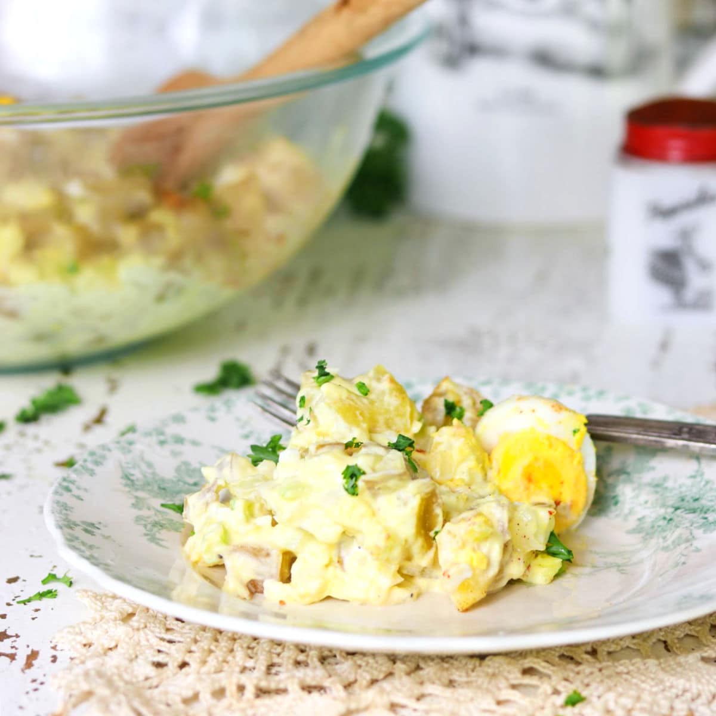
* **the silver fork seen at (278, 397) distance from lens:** 70.1 cm
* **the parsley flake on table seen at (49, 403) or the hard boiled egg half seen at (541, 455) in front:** The hard boiled egg half
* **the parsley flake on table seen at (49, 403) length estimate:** 3.1 cm
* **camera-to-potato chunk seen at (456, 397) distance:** 64.9 cm
